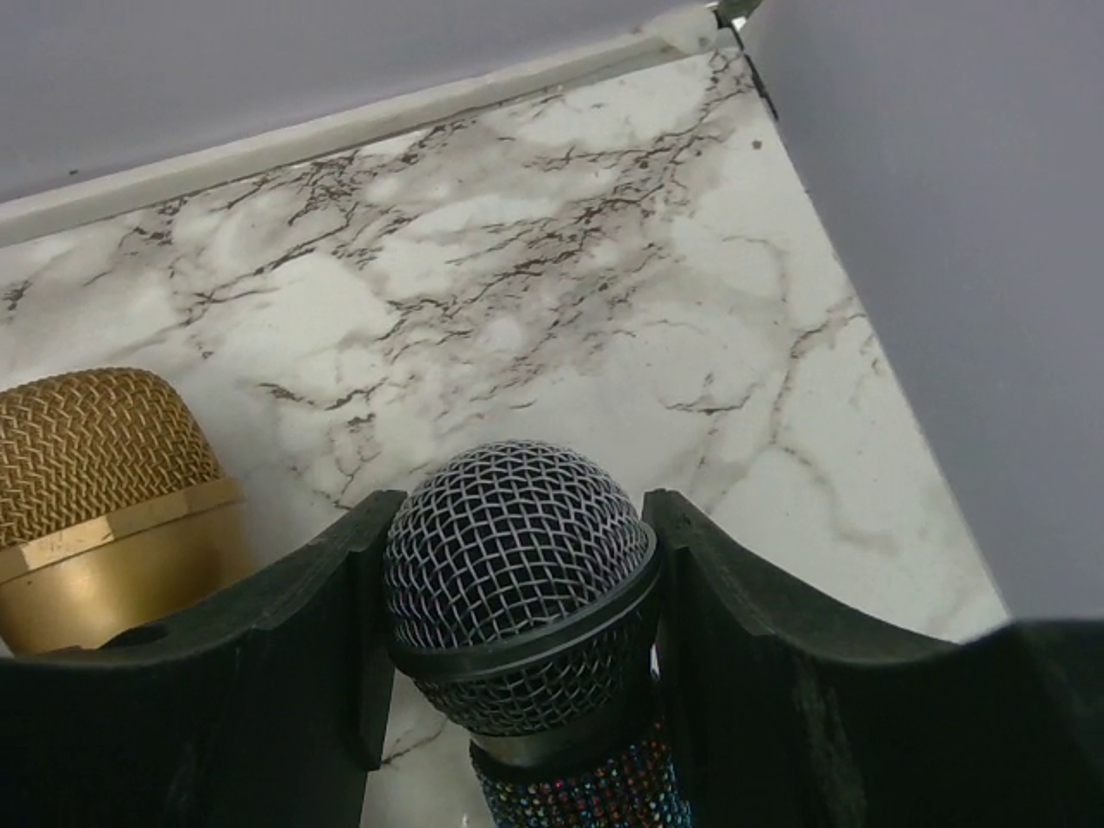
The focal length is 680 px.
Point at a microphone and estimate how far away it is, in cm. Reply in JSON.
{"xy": [523, 561], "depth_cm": 10.8}
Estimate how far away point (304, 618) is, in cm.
8.3
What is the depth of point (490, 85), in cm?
20.6
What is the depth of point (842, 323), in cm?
22.7
